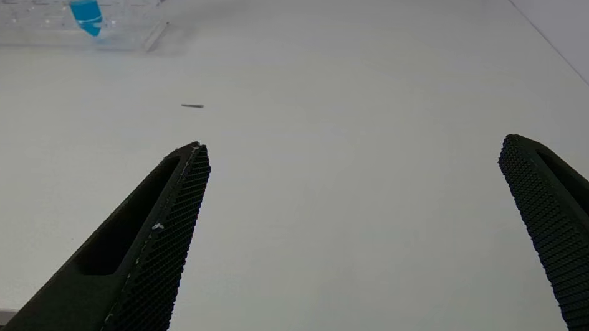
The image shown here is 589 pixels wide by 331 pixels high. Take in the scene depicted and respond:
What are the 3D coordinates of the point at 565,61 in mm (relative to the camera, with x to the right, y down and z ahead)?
(325, -125, 462)

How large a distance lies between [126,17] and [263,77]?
192 mm

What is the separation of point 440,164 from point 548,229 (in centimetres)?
25.6

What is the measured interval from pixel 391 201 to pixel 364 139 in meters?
0.079

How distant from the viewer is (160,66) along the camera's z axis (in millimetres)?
481

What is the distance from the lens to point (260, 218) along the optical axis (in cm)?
30.5

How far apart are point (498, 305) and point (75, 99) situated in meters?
0.428

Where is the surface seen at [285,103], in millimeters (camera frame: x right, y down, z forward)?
(-8, -63, 415)

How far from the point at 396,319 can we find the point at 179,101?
30.2 centimetres

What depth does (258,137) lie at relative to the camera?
37.6 cm

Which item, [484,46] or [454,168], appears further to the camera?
[484,46]

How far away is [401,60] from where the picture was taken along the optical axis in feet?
1.566

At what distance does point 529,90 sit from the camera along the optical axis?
41.8cm

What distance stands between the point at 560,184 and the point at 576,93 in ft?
1.332

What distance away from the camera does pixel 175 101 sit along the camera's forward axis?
16.76 inches

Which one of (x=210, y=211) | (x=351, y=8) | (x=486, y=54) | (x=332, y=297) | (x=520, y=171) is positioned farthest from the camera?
(x=351, y=8)

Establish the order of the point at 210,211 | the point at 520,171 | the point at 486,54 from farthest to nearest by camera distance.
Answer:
1. the point at 486,54
2. the point at 210,211
3. the point at 520,171

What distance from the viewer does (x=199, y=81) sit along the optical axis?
1.495ft

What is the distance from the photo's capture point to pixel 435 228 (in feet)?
0.946

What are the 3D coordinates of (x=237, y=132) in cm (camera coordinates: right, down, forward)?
(-5.3, -3.1, 38.4)

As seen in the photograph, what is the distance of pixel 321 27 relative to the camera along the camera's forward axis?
0.551 meters

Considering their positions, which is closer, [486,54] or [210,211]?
[210,211]

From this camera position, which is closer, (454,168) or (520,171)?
(520,171)
